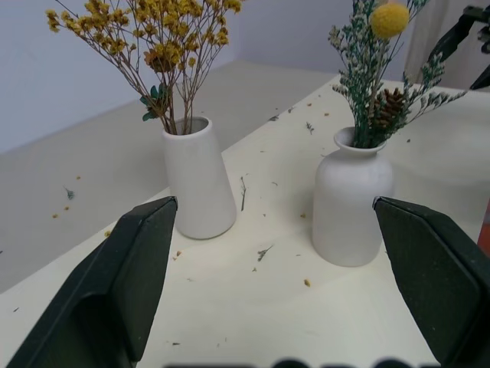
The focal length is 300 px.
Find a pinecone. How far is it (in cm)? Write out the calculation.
Position in the image: (395, 103)
Opposite edges: (386, 127), (390, 92)
Apparent size = √((390 − 386)² + (127 − 92)²) = 35 px
Actual size ≈ 3.0 cm
Depth = focal length × actual size ÷ apparent size = 300 × 3.0 ÷ 35 = 25.7 cm
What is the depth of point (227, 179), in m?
0.367
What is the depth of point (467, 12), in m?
0.350
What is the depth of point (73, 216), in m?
0.438
